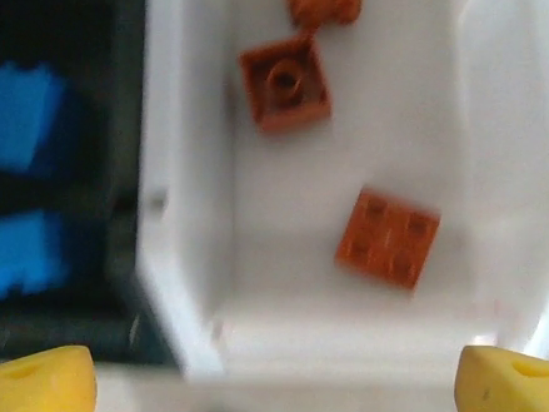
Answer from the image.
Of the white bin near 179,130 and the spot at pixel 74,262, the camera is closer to the white bin near 179,130.
